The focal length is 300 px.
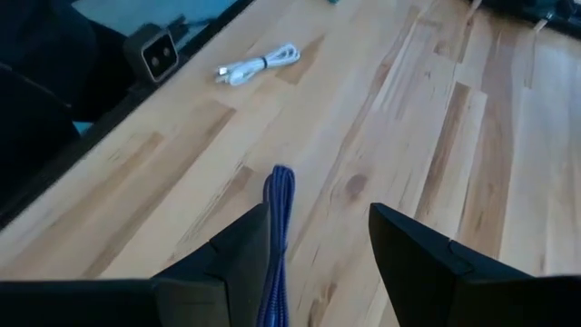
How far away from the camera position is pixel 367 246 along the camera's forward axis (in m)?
0.270

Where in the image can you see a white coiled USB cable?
(259, 64)

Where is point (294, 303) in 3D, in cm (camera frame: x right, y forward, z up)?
(-0.1, 23.9, -11.4)

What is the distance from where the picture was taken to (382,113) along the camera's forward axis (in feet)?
1.165

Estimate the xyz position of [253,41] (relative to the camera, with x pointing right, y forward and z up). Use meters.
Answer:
(-0.057, 0.395, 0.165)

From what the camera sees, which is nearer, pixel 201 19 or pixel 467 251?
pixel 467 251

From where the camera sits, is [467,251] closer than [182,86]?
Yes

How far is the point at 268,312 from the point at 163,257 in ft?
0.324

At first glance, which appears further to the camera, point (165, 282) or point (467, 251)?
point (467, 251)

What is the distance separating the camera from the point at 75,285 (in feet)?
0.115

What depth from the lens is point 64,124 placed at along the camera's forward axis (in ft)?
0.981

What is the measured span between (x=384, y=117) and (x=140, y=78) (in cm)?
28.3

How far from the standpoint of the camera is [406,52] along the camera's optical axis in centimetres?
41.9

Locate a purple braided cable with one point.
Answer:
(277, 228)

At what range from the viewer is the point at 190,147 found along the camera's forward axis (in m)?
0.302

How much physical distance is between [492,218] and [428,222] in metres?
0.072

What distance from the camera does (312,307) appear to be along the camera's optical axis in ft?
0.786

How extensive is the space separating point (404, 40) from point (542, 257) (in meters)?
0.321

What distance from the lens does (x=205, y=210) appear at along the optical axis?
0.888 ft
